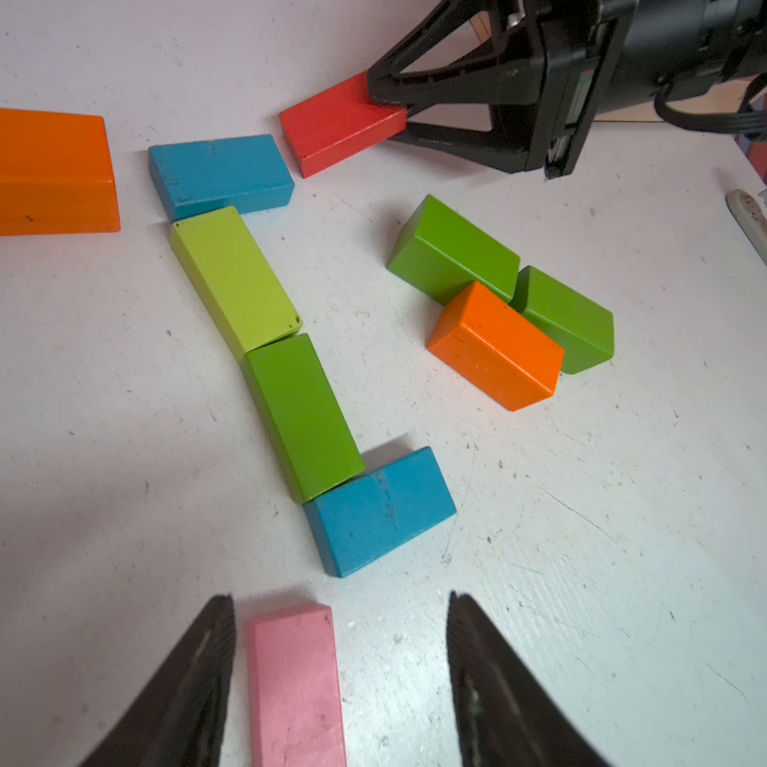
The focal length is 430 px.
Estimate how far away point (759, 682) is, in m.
0.237
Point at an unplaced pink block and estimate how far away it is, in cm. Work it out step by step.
Pixel: (296, 684)
Endpoints: (249, 689), (339, 684)
Apparent size = √((339 − 249)² + (689 − 684)²) = 90 px
Physical size ≈ 3.0 cm
Distance from the camera = focal length × physical size ÷ apparent size = 430 × 3.0 ÷ 90 = 14.3 cm
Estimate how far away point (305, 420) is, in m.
0.172
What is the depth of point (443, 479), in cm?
18.7
